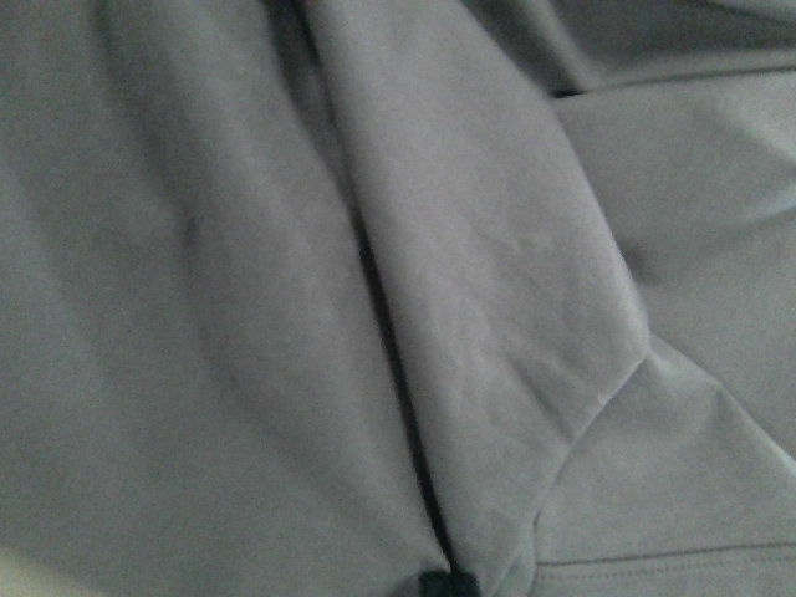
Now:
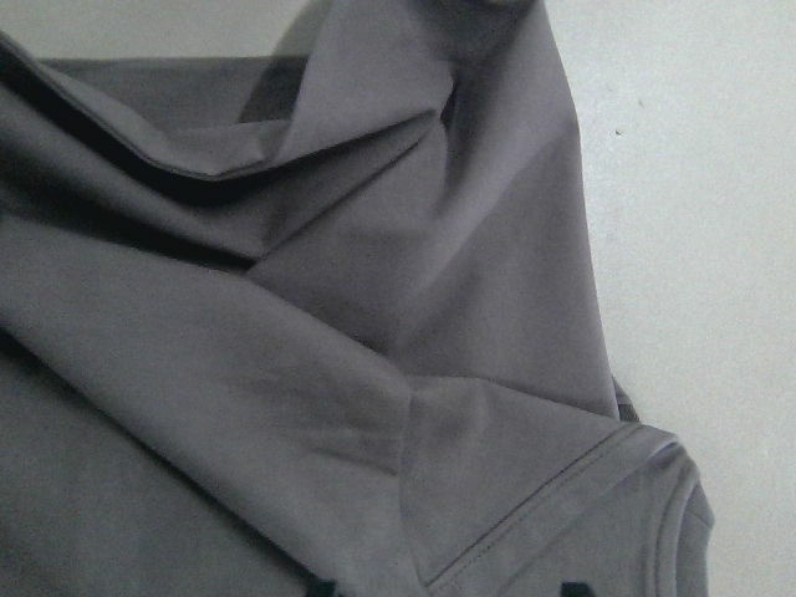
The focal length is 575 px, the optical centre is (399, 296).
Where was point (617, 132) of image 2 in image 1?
out of view
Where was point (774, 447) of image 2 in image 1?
out of view
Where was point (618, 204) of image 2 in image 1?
out of view
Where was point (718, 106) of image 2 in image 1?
out of view
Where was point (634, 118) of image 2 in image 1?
out of view
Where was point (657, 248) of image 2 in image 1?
out of view
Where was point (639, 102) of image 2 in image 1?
out of view
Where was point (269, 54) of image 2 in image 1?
out of view
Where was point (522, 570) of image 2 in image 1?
out of view
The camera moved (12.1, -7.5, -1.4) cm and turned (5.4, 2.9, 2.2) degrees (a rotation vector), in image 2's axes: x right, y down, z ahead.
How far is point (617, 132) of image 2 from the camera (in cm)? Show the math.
Match in image 1: out of view, so can't triangulate
Estimated depth ≈ 26.1 cm
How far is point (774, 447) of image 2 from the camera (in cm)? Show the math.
Match in image 1: out of view, so can't triangulate
Estimated depth ≈ 26.2 cm
